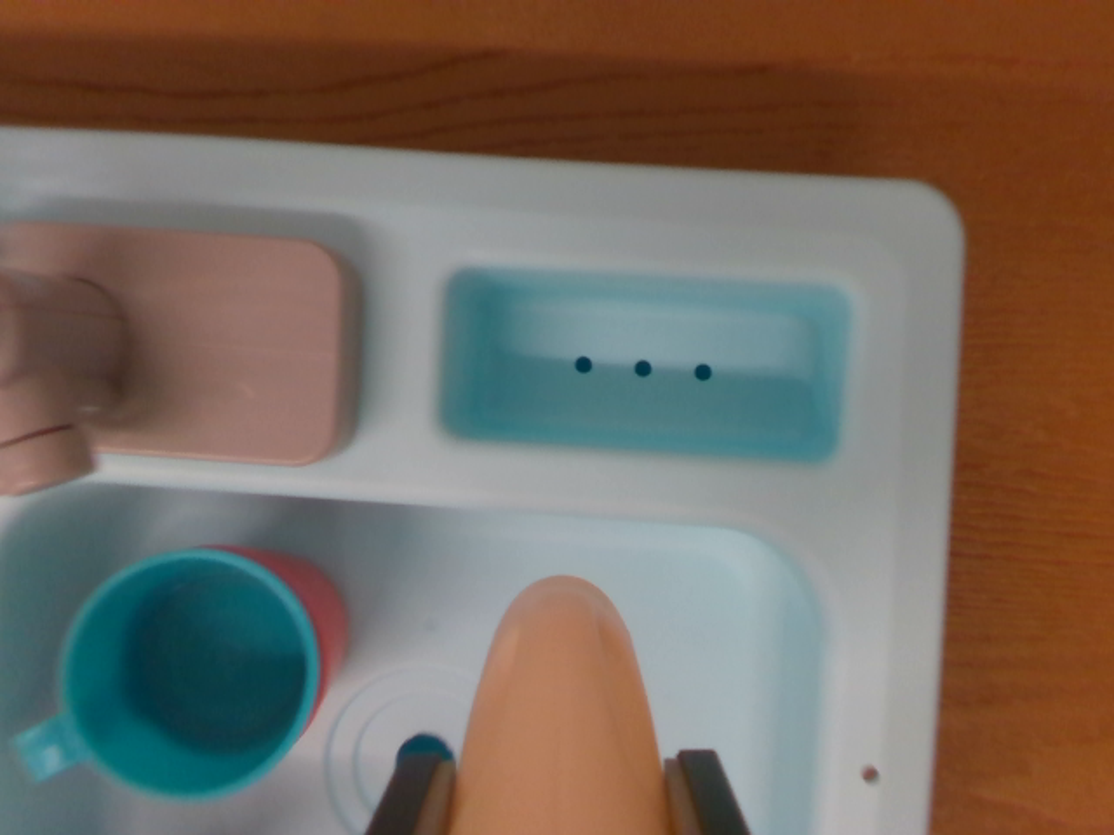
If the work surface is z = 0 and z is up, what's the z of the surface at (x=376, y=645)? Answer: ~38 mm
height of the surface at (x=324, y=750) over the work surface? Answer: ~38 mm
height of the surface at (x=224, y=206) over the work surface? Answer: ~104 mm
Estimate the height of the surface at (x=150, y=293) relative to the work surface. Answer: ~117 mm
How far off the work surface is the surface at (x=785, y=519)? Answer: ~98 mm
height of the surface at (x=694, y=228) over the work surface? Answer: ~98 mm
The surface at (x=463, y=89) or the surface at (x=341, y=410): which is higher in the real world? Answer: the surface at (x=341, y=410)
